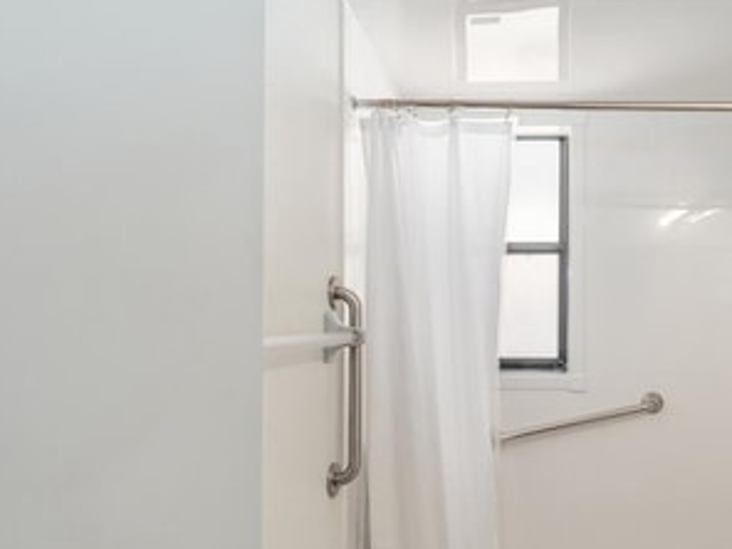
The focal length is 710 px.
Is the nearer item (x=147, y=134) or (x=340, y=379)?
(x=147, y=134)

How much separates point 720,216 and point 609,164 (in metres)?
0.45

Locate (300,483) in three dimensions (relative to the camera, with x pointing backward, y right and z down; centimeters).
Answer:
(-152, -13, 44)

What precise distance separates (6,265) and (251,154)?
0.36m

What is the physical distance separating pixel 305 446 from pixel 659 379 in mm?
1464

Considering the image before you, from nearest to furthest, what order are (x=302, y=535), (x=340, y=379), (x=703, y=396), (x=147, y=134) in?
(x=147, y=134) < (x=302, y=535) < (x=340, y=379) < (x=703, y=396)

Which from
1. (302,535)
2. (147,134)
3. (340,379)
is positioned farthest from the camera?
(340,379)

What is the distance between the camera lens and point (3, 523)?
45cm

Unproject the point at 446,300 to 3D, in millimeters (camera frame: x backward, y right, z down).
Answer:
(-1896, 222, 72)

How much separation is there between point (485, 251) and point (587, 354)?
835mm

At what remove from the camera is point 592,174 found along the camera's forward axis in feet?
8.27

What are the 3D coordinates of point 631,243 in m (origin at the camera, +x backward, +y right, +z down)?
(-2.47, 0.98, -0.12)

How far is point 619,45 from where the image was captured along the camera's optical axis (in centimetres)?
195

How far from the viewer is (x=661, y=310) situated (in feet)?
7.95

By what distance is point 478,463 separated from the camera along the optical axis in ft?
6.05

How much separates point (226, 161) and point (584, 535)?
2226 millimetres

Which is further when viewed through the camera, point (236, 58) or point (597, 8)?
point (597, 8)

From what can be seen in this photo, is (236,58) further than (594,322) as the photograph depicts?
No

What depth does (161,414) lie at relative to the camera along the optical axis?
0.62m

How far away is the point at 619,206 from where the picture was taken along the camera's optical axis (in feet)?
8.17

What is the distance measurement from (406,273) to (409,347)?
20 centimetres

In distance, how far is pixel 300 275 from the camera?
60.4 inches

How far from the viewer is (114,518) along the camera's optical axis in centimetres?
56
